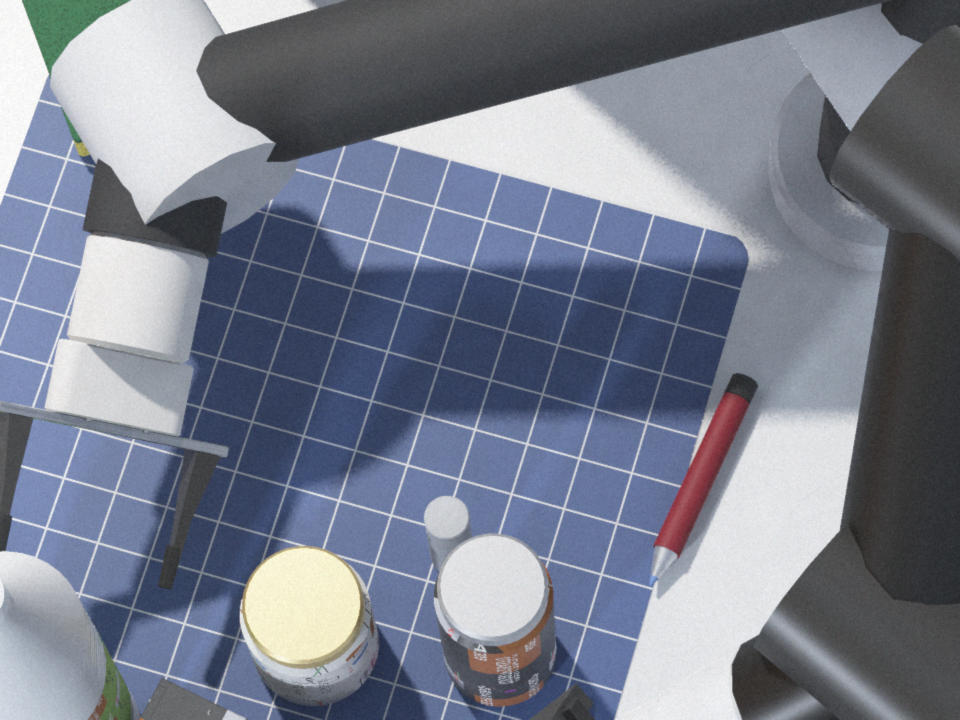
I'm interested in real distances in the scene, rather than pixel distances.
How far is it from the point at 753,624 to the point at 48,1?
56.7 centimetres

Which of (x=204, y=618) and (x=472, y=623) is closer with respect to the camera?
(x=472, y=623)

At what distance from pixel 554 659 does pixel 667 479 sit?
5.15 inches

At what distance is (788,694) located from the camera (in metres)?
1.540

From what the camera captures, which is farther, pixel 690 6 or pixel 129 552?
pixel 129 552

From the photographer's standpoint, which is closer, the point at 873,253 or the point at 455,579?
the point at 455,579

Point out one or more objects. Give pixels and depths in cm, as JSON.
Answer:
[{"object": "jar", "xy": [309, 626], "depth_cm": 194.3}]

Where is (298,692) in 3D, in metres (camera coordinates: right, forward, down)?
(-0.102, 1.992, 0.187)

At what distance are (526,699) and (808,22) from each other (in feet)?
1.363

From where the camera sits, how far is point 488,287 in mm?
2105

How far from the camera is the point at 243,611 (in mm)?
1949

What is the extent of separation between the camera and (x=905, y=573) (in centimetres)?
150.1

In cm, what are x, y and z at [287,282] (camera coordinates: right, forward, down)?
(-11.4, 211.0, -4.6)

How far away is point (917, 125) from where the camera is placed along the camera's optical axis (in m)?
1.462

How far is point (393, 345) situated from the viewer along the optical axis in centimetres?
209.5

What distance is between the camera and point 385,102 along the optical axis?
1913 millimetres

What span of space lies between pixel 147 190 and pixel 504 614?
0.301 metres

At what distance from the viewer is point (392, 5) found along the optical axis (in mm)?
1912
